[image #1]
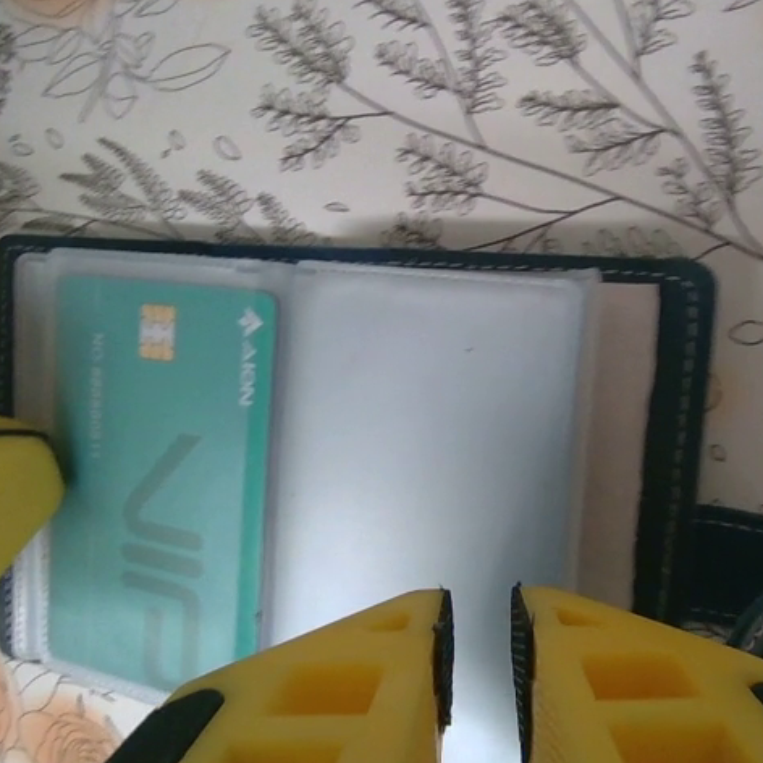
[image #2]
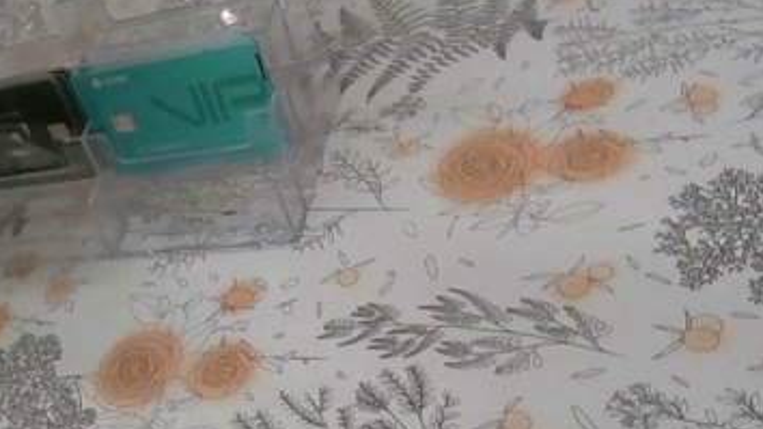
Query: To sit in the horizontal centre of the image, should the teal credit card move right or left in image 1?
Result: Right
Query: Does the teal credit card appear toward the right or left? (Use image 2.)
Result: Left
